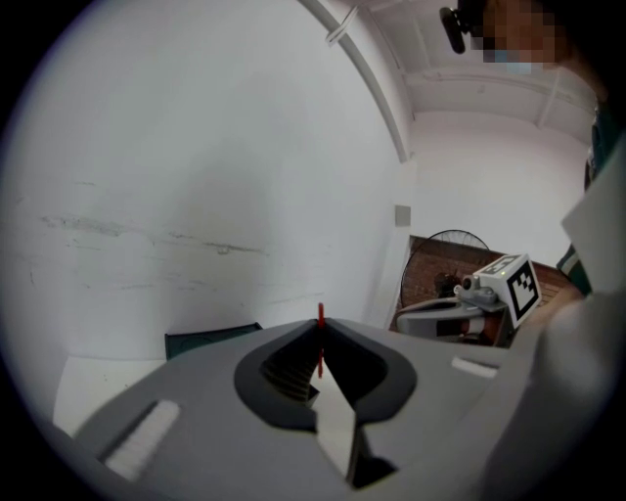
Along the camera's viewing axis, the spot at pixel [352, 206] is 65.5 centimeters out.
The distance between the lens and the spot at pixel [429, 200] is 115.1 centimeters.
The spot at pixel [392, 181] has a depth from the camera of 109.4 centimeters.
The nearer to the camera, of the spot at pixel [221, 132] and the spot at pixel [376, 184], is the spot at pixel [221, 132].
